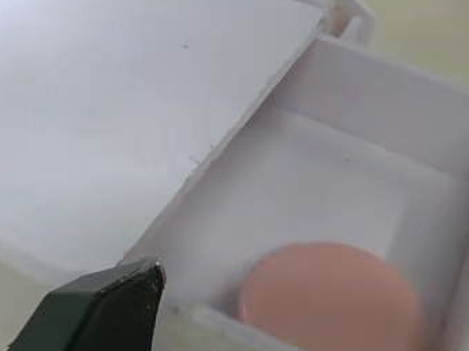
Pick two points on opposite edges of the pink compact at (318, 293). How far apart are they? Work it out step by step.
True size ≈ 5.4 cm
Edge pixels: (257, 266), (423, 340)
Apparent size = √((423 − 257)² + (340 − 266)²) = 182 px
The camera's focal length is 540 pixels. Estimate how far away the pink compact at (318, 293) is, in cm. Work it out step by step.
Distance from the camera = focal length × true size ÷ apparent size = 540 × 5.4 ÷ 182 = 16.0 cm
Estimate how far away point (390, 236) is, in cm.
20.7
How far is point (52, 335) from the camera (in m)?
0.07
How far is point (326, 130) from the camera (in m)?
0.24
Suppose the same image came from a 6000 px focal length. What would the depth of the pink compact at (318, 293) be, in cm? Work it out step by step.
Distance from the camera = focal length × true size ÷ apparent size = 6000 × 5.4 ÷ 182 = 178.0 cm
